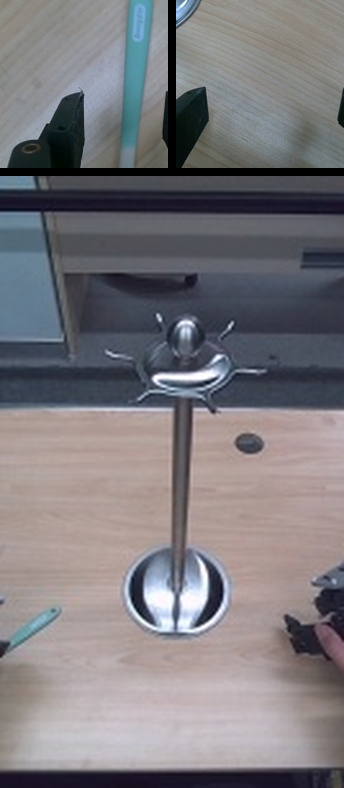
Prompt: please estimate depth for the teal spatula at (135,71)
Say it as you would aloud.
Response: six inches

Prompt: How far off is pixel (41,93) from whoever took this picture? Say it as you would aloud.
Response: six inches

Prompt: whats closer to the camera pixel (88,145) or pixel (7,11)
Response: pixel (88,145)

Prompt: Where along the depth axis is pixel (129,2), counting from the camera? Say it as you would aloud.
Response: six inches

